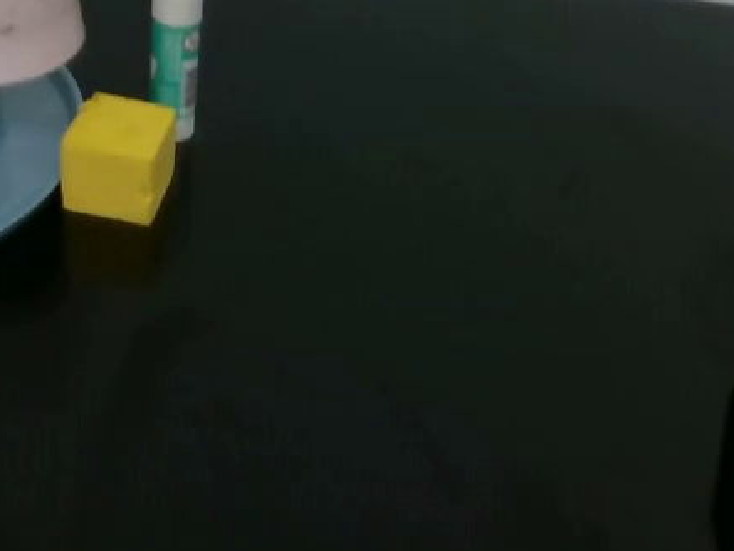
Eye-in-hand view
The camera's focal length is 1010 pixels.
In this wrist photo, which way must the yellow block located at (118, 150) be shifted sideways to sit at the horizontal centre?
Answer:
Right
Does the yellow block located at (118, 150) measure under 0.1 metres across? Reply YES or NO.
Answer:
YES
